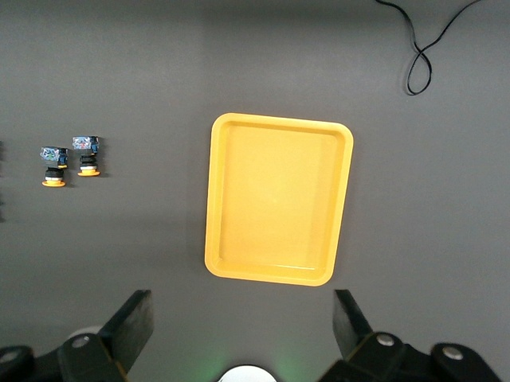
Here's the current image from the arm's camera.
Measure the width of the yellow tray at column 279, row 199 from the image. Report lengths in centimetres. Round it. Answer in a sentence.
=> From the image, the width of the yellow tray at column 279, row 199 is estimated at 27 centimetres.
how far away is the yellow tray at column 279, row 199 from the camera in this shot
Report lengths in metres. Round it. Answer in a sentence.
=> Seen from the camera, the yellow tray at column 279, row 199 lies at a depth of 0.63 metres.
